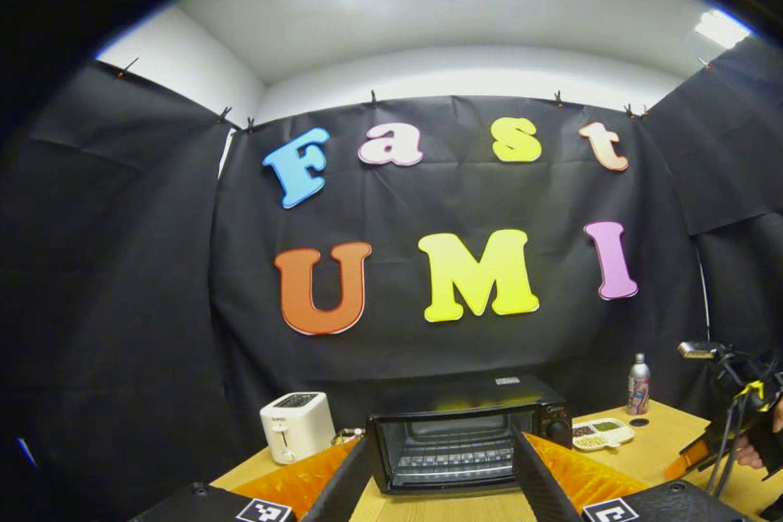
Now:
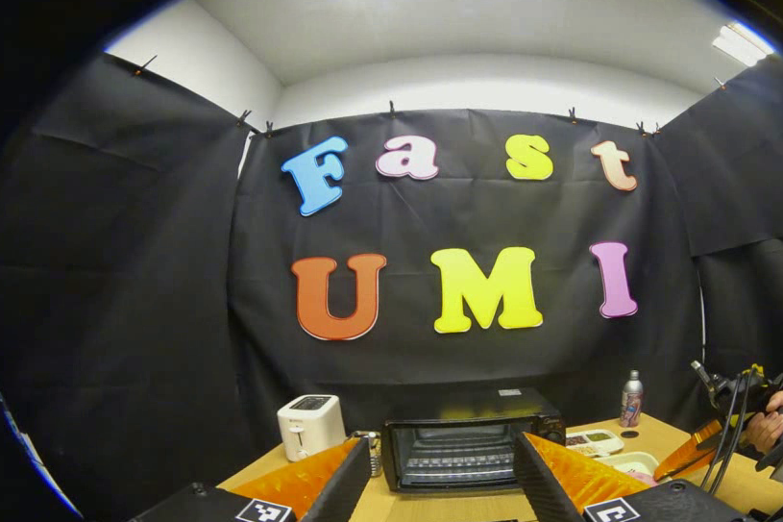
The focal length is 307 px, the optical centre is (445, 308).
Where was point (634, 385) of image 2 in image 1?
[640, 368]
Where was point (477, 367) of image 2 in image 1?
[471, 357]
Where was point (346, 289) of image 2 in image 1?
[331, 280]
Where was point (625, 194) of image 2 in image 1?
[617, 174]
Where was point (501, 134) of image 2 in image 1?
[487, 117]
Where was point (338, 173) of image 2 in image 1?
[320, 163]
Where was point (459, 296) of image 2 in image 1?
[449, 283]
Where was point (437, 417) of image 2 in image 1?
[430, 409]
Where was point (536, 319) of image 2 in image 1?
[532, 304]
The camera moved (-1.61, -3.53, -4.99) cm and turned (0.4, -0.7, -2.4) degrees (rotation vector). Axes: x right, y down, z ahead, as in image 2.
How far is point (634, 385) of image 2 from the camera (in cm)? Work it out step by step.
In image 1: (640, 368)
Lens distortion: too large to triangulate
Depth ~ 67.3 cm
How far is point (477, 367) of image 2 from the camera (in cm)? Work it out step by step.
In image 1: (471, 357)
Lens distortion: too large to triangulate
Depth ~ 88.2 cm
